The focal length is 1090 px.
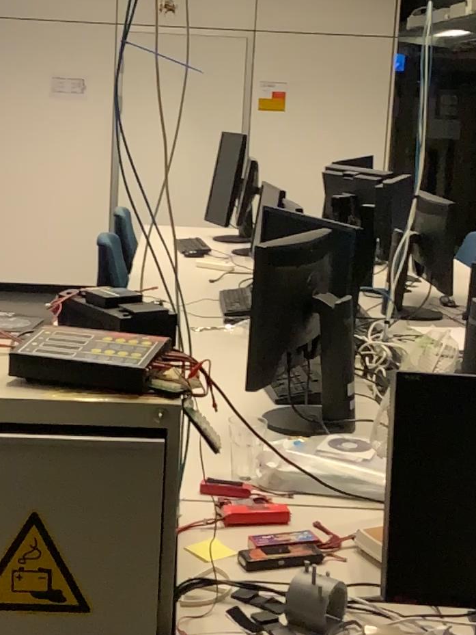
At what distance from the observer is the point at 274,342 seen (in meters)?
2.76

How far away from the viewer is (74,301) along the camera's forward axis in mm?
2017

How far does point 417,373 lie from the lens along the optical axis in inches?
72.2

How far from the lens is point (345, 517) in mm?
2204

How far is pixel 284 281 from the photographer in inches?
108

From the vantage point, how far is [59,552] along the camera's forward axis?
63.4 inches

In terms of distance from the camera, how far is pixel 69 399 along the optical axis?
64.2 inches
